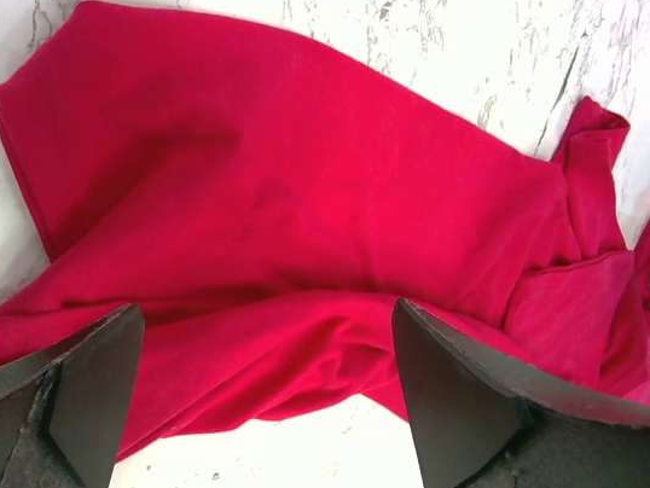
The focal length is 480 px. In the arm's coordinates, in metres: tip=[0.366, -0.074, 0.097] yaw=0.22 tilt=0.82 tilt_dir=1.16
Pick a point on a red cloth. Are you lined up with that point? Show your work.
Red cloth: at (221, 175)
Going straight down, the gripper lands at: (174, 262)
Offset right in the image ≈ 0.023 m
Offset up in the image ≈ 0.038 m
Image right, in the arm's axes = (cos(yaw), sin(yaw)) = (cos(0.22), sin(0.22)) = (0.976, 0.218)
Image up, in the arm's axes = (-sin(yaw), cos(yaw)) = (-0.218, 0.976)
Move = offset right × image right + offset up × image up = 0.023 × (0.976, 0.218) + 0.038 × (-0.218, 0.976) = (0.014, 0.042) m
Target = tip + move = (0.366, -0.074) + (0.014, 0.042) = (0.380, -0.032) m
Distance to move = √(0.014² + 0.042²) = 0.044 m
Lined up (within 0.02 m)? 0.044 ≥ 0.02, so no
